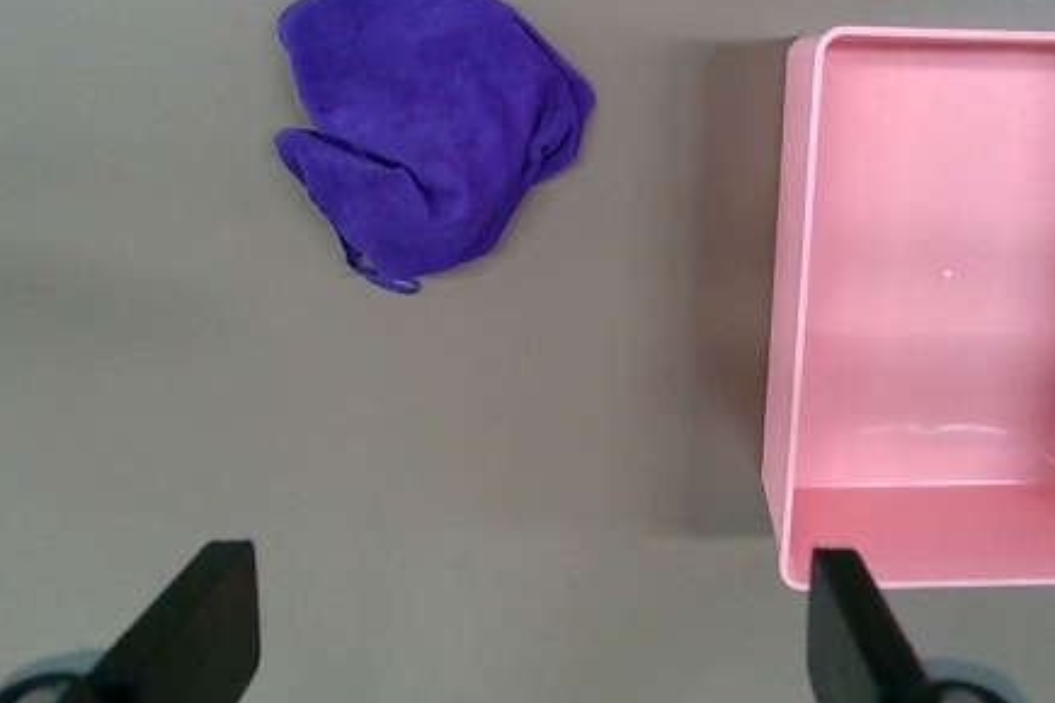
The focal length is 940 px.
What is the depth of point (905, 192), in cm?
59.6
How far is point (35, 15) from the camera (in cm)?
54.7
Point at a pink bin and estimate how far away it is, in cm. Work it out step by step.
Position in the image: (1012, 219)
Edges: (997, 583), (1031, 36)
Size in pixels = √((1031 − 997)² + (583 − 36)²) = 548 px
Actual size ≈ 33.2 cm
Depth = focal length × actual size ÷ size in pixels = 940 × 33.2 ÷ 548 = 56.9 cm
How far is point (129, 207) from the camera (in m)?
0.577
